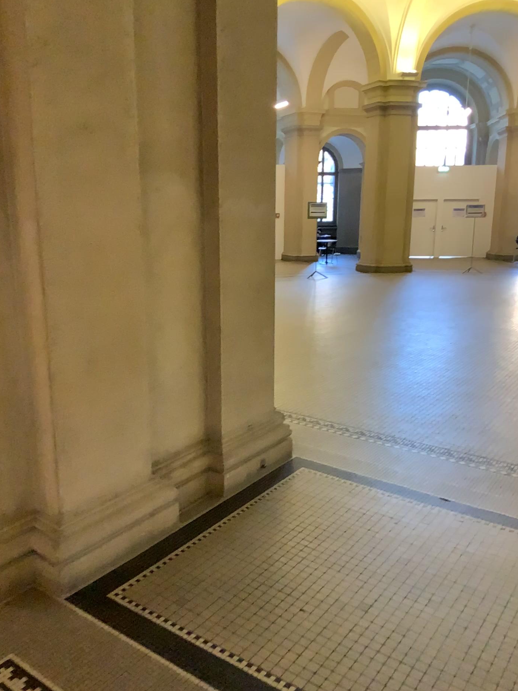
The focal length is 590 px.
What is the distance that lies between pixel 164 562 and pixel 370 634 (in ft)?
3.20

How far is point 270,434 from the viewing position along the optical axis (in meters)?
3.72

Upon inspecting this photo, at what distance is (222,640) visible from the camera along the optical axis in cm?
221

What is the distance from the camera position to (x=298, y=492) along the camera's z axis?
11.1ft

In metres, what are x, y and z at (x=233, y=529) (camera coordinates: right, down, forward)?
(-0.13, 0.93, 2.99)

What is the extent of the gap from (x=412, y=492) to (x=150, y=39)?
2.69m

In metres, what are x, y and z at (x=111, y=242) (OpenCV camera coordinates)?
(-0.64, -0.45, 2.57)

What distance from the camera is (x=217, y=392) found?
3318 mm

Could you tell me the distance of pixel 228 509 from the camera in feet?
10.4

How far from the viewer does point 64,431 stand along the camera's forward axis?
249 centimetres

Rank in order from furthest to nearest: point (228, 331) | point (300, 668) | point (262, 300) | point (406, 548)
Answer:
point (262, 300)
point (228, 331)
point (406, 548)
point (300, 668)

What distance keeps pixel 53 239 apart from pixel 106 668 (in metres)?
1.58

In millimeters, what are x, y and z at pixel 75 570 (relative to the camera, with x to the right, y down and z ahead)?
(-784, 963, 2536)

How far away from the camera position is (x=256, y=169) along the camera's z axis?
11.0 ft

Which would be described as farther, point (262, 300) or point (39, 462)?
point (262, 300)

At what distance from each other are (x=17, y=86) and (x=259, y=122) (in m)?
1.47

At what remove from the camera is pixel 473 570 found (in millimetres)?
2621

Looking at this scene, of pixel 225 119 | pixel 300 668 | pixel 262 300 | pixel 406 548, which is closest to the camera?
pixel 300 668

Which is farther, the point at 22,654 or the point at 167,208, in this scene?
the point at 167,208

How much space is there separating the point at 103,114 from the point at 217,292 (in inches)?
43.2

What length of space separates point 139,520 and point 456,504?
1694 mm

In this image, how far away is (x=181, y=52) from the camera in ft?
9.38
